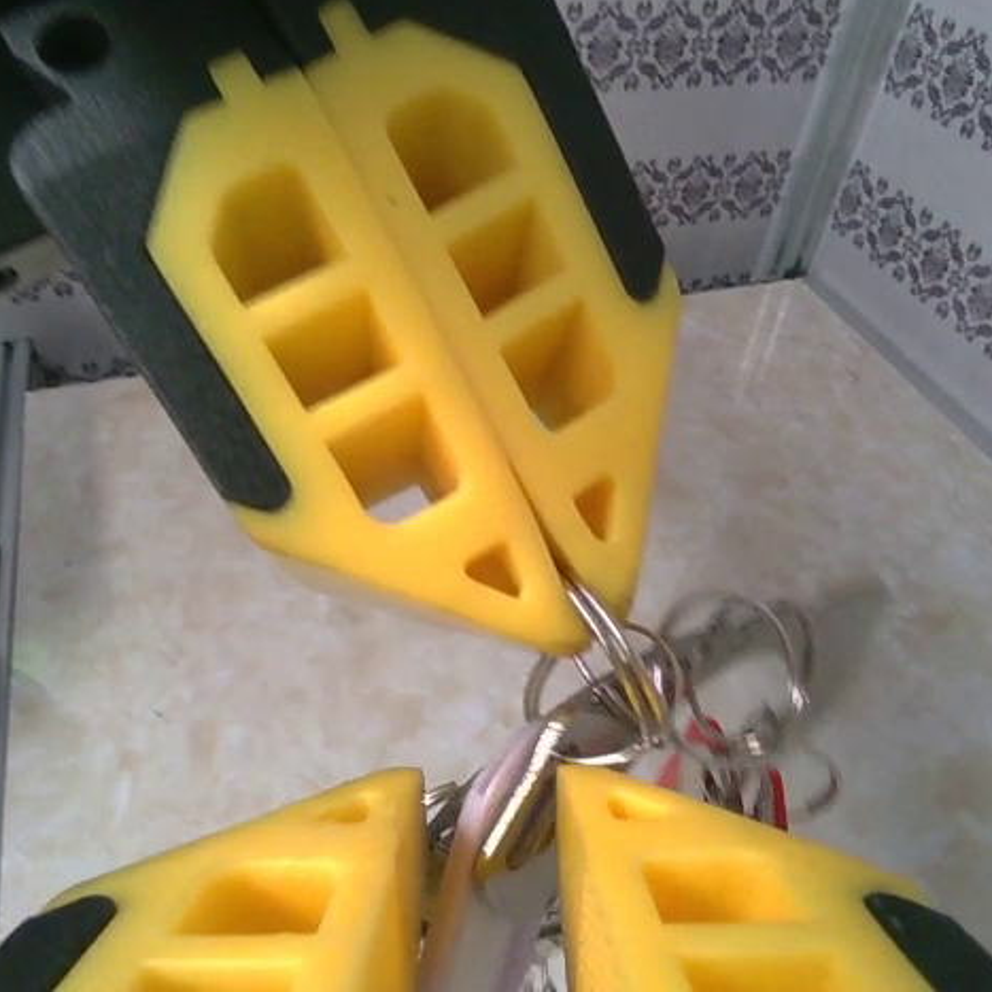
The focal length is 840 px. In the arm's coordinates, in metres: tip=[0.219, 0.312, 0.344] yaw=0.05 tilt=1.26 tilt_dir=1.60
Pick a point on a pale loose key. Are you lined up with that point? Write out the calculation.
Pale loose key: at (491, 823)
Going straight down, the gripper lands at: (494, 806)
Error right in the picture ≈ -0.001 m
Error up in the picture ≈ -0.003 m
Picture right, in the arm's axes = (cos(yaw), sin(yaw)) = (cos(0.05), sin(0.05)) = (0.999, 0.050)
Picture up, in the arm's axes = (-sin(yaw), cos(yaw)) = (-0.050, 0.999)
Move = error right × picture right + error up × picture up = -0.001 × (0.999, 0.050) + (-0.003) × (-0.050, 0.999) = (-0.001, -0.003) m
New position = tip + move = (0.219, 0.312) + (-0.001, -0.003) = (0.218, 0.309) m
Length of the move = √((-0.001)² + (-0.003)²) = 0.003 m
Lined up (within 0.02 m)? 0.003 < 0.02, so yes
